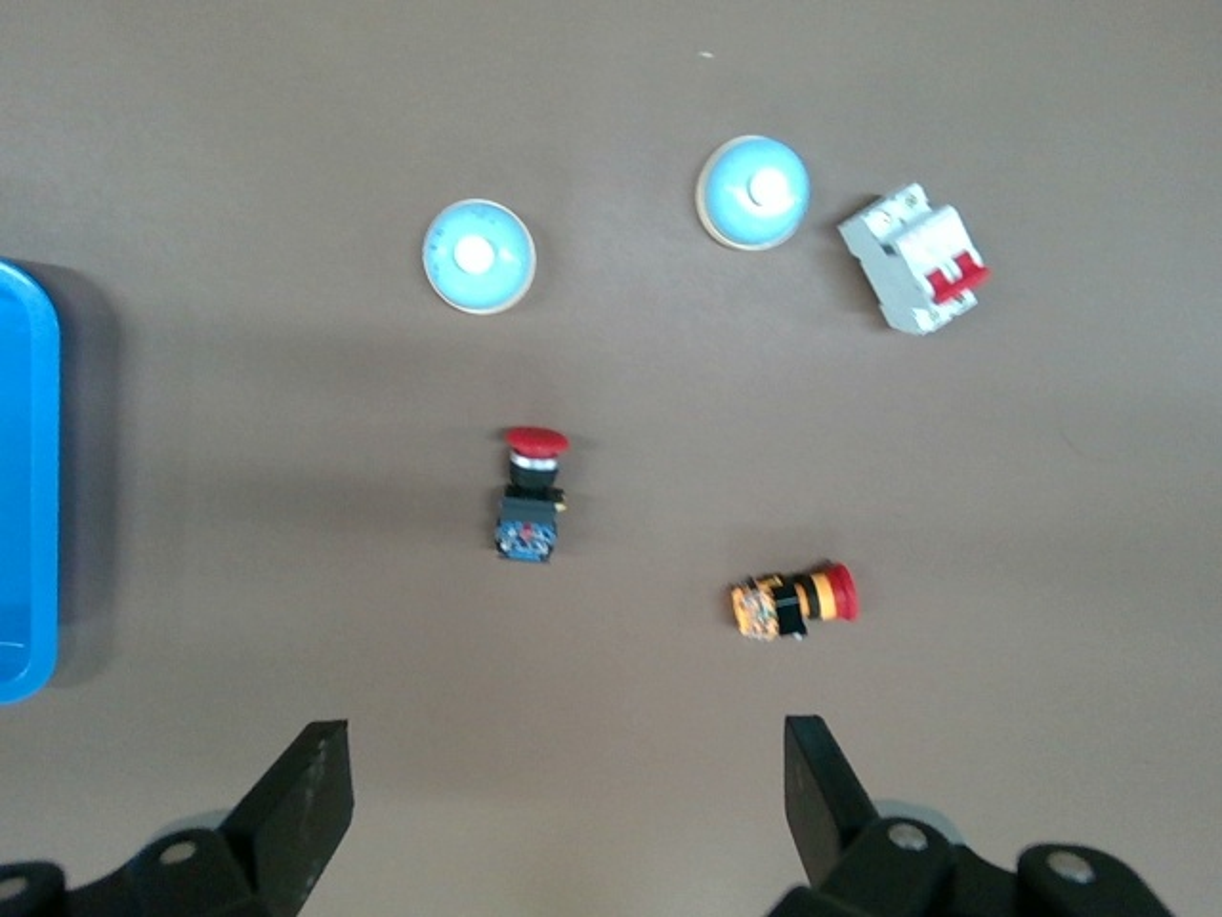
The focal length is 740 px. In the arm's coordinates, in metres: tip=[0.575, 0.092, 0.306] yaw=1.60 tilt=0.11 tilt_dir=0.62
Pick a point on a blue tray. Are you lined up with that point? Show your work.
Blue tray: pixel (27, 314)
Where the gripper would land: (562, 454)
Gap right in the picture ≈ -0.283 m
Gap up in the picture ≈ 0.091 m
Picture right, in the arm's axes = (cos(yaw), sin(yaw)) = (cos(1.60), sin(1.60)) = (-0.029, 1.000)
Picture up, in the arm's axes = (-sin(yaw), cos(yaw)) = (-1.000, -0.029)
Move = gap right × picture right + gap up × picture up = -0.283 × (-0.029, 1.000) + 0.091 × (-1.000, -0.029) = (-0.083, -0.286) m
New position = tip + move = (0.575, 0.092) + (-0.083, -0.286) = (0.492, -0.194) m
Length of the move = √((-0.083)² + (-0.286)²) = 0.298 m
Lined up (within 0.02 m)? 0.298 ≥ 0.02, so no
